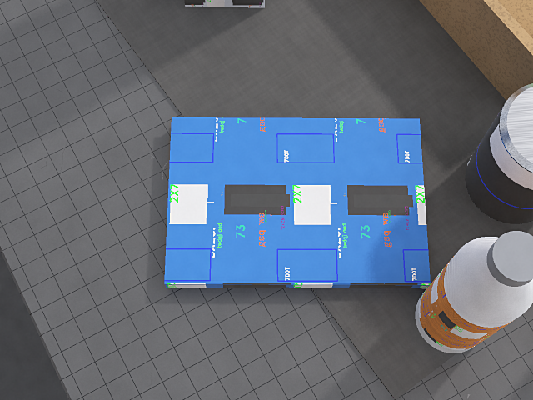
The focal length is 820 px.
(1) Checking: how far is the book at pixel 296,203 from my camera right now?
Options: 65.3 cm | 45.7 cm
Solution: 65.3 cm
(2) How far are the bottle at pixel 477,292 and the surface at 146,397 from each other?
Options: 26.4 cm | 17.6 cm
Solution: 26.4 cm
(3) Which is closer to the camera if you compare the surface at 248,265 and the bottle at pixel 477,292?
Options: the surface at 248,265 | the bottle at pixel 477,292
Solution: the bottle at pixel 477,292
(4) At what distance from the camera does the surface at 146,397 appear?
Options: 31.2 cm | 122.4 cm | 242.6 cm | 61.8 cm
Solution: 61.8 cm
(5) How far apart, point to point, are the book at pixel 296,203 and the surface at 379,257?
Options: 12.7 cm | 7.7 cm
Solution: 7.7 cm
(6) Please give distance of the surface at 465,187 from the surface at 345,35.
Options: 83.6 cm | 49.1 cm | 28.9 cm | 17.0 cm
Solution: 17.0 cm
